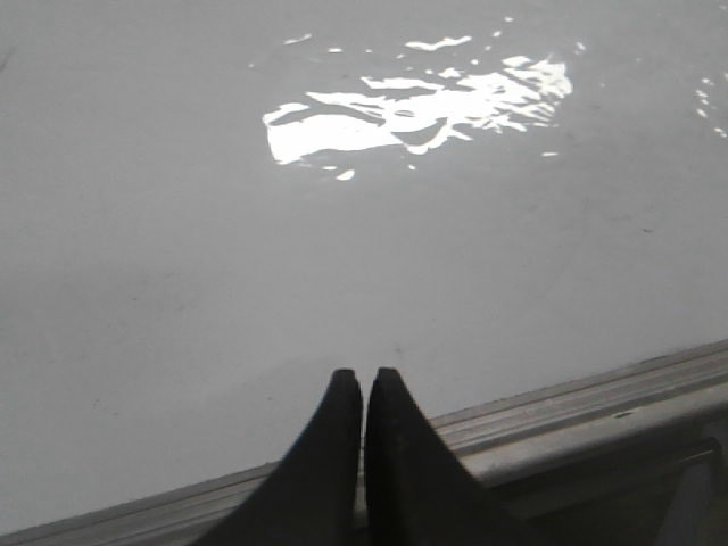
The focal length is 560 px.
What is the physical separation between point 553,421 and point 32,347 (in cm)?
13.7

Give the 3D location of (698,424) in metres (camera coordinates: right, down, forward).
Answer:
(0.093, 0.049, 0.158)

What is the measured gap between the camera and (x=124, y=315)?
0.15 metres

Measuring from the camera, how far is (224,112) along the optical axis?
0.17 metres

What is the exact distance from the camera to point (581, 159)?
192 millimetres

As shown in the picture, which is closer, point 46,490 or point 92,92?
point 46,490

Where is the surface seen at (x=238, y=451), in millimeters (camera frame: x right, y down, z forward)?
(-32, 51, 144)

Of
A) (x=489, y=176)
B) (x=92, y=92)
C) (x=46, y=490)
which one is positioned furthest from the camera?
(x=489, y=176)

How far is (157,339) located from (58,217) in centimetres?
4.2

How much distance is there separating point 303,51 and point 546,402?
128 mm

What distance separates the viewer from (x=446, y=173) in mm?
178

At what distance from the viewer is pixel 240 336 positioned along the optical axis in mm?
152

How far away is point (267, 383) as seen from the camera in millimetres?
150

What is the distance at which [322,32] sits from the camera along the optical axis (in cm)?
18.1

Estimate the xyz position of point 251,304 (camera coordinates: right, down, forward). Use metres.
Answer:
(-0.031, 0.015, 0.154)

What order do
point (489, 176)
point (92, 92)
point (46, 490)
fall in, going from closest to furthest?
point (46, 490)
point (92, 92)
point (489, 176)

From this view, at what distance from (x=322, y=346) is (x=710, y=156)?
152 millimetres

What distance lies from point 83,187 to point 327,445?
4.34 inches

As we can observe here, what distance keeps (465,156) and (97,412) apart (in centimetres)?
12.9

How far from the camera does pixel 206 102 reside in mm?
164

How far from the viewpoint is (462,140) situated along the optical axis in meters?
0.18

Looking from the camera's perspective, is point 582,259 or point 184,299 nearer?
point 184,299

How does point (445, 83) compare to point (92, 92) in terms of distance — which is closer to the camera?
point (92, 92)
